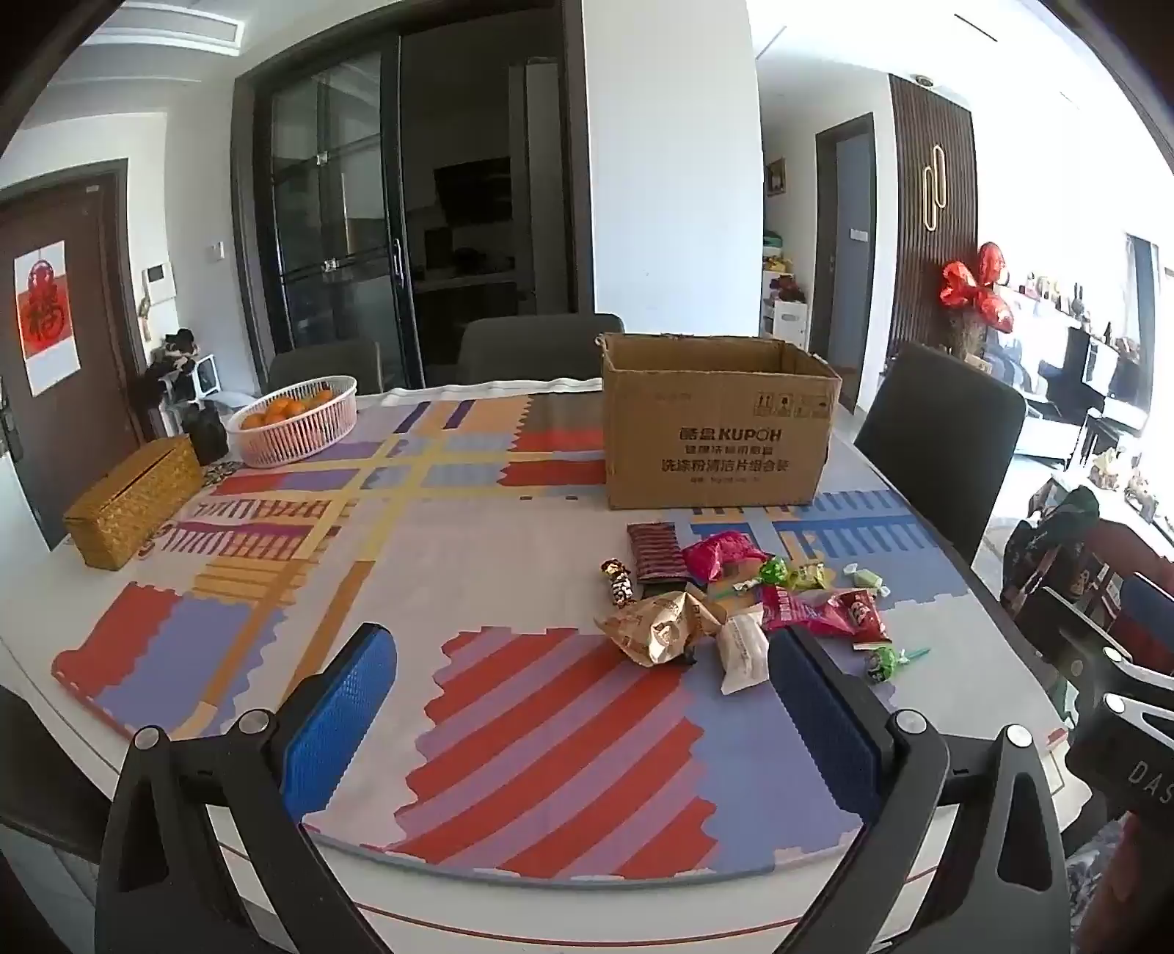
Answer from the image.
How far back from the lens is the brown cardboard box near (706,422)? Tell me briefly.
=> Roughly 0.408 metres.
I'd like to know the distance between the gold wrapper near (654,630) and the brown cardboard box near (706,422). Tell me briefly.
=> Best guess: 0.219 metres.
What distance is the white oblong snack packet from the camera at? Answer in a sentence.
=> I'd estimate 0.280 metres.
